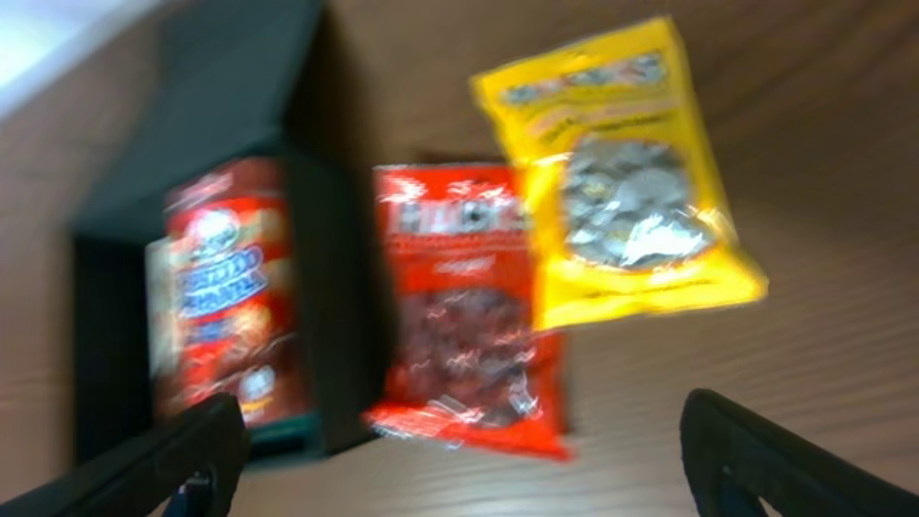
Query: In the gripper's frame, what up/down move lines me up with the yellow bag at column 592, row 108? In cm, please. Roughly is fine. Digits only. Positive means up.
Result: 4
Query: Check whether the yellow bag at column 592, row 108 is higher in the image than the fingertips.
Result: yes
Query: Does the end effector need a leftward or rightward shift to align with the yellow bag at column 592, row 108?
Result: right
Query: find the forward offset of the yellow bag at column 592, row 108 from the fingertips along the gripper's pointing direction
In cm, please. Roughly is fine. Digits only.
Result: 19
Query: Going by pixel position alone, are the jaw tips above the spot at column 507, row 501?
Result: yes
